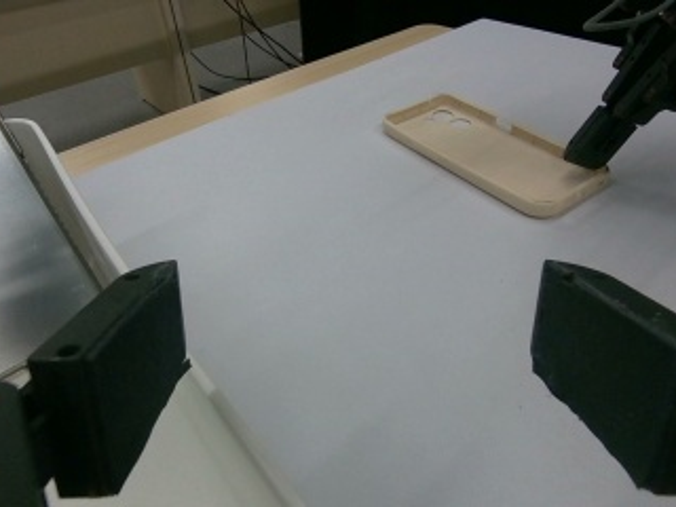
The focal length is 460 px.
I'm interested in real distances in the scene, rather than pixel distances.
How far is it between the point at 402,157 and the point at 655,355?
0.31 meters

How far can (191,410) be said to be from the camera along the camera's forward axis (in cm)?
20.8

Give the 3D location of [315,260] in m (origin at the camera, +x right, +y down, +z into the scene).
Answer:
(-0.014, 0.004, 0.281)

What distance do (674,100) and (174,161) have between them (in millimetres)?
342

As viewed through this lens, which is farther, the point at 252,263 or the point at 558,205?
the point at 558,205

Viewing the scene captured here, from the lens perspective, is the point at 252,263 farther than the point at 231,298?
Yes

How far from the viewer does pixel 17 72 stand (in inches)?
53.21

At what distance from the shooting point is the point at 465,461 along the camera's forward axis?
0.19 m

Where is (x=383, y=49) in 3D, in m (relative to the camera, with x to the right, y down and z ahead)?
(0.060, -0.270, 0.609)

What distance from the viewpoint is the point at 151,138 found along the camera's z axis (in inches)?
18.00

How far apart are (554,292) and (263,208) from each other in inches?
9.89

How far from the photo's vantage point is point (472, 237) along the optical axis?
0.29m

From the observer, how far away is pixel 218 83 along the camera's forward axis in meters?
2.13

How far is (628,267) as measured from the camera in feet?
0.89

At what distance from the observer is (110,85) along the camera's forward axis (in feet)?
7.48

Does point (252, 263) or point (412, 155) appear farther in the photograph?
point (412, 155)

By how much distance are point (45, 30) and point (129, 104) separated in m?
0.77
